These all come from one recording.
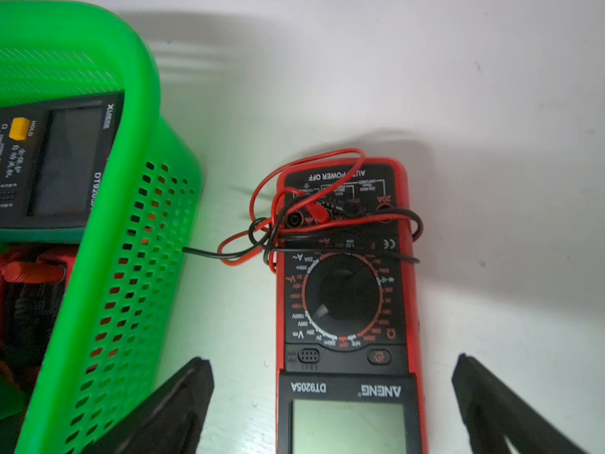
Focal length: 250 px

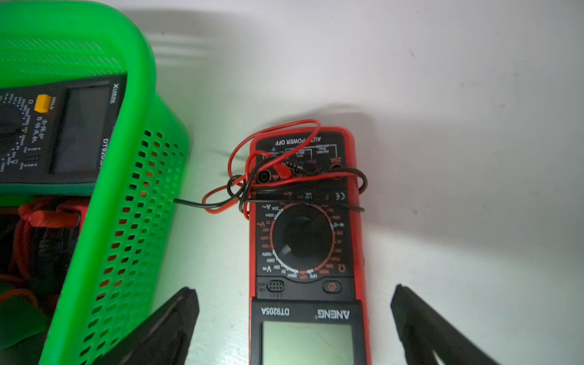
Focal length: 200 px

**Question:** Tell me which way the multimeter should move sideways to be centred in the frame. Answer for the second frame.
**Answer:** right

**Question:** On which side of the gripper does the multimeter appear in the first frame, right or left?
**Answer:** left

